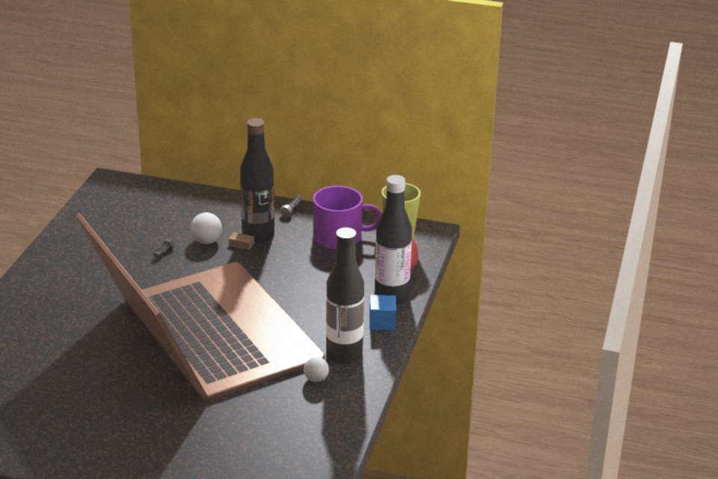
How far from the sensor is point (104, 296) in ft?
8.125

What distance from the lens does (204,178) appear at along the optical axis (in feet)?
10.111

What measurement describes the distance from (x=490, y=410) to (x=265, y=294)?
1.254m

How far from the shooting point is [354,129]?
2.921m

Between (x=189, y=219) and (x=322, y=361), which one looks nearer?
(x=322, y=361)

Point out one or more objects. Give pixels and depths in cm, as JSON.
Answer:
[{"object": "bottle", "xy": [393, 245], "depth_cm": 240.4}, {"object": "block", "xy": [382, 313], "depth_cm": 238.8}]

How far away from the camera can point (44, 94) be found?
4.984 metres

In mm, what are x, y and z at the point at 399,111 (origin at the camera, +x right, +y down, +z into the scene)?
(80, -253, 2872)

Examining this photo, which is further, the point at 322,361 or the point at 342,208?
the point at 342,208

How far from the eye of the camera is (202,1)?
2862mm

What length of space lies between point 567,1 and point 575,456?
9.056ft

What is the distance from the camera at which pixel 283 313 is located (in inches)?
95.37

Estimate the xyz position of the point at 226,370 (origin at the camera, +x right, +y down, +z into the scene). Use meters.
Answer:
(-0.209, 0.208, 2.287)

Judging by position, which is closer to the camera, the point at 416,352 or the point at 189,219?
the point at 189,219

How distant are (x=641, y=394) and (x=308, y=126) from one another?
123.8cm

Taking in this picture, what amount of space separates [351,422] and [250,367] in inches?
7.82

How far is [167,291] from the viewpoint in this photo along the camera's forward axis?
247.0 cm

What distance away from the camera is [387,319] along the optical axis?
2.396 meters
